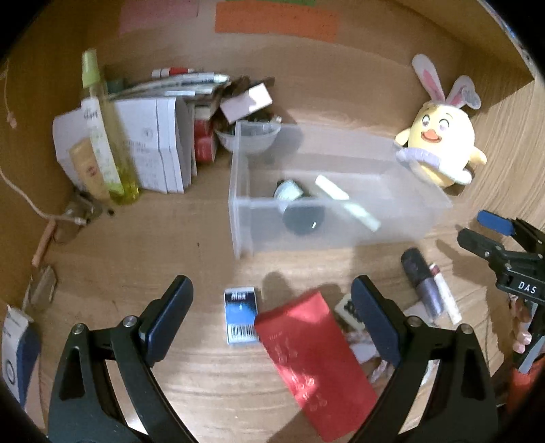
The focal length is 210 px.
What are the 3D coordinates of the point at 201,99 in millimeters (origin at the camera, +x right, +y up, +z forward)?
(-88, 153, 223)

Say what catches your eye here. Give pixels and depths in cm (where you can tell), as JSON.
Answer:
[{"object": "red packet", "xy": [315, 356], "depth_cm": 12.1}, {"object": "wooden tabletop", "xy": [136, 259], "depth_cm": 19.1}, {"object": "small blue box", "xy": [240, 315], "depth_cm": 15.9}, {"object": "yellow plush chick", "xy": [441, 150], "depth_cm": 26.6}, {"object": "clear plastic bin", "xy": [392, 218]}, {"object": "pale tube", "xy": [346, 201], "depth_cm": 16.4}]

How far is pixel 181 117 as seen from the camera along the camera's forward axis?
0.212 meters

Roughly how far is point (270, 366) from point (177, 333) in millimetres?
83

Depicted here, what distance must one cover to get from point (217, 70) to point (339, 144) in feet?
0.792

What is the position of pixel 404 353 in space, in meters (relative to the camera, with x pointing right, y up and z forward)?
(0.047, -0.047, 0.052)

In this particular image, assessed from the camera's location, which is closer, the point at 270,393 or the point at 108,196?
the point at 270,393

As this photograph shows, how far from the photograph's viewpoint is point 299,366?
0.389ft

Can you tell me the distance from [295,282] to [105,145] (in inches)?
10.42

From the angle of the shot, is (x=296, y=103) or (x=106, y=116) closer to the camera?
(x=106, y=116)

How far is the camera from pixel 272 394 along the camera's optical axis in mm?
120

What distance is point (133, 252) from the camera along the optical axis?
19.7 cm

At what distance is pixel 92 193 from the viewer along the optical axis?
0.225 m

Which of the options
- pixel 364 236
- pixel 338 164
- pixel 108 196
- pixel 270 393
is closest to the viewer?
pixel 270 393

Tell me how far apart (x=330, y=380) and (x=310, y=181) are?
257 mm

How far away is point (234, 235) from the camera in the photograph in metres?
0.176

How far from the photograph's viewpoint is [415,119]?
1.094 ft

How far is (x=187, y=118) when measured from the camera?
0.748ft
